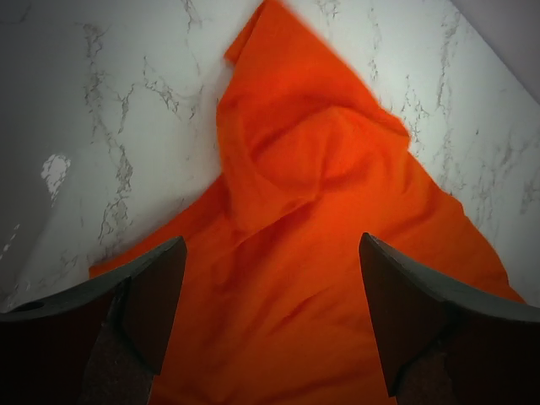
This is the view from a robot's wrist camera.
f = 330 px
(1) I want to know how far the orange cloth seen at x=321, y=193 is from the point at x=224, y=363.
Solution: roughly 17.9 cm
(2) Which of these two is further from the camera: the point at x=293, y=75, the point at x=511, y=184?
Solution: the point at x=511, y=184
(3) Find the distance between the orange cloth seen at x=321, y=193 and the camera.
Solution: roughly 30.2 cm
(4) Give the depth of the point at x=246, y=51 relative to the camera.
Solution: roughly 26.5 cm
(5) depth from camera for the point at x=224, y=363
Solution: roughly 30.0 cm
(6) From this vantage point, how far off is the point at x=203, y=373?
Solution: roughly 29.4 cm
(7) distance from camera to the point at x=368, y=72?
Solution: roughly 32.3 cm
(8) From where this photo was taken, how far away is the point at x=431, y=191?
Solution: roughly 36.5 cm
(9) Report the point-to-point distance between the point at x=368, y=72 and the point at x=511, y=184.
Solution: roughly 27.9 cm
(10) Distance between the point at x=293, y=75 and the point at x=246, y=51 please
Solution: roughly 4.2 cm
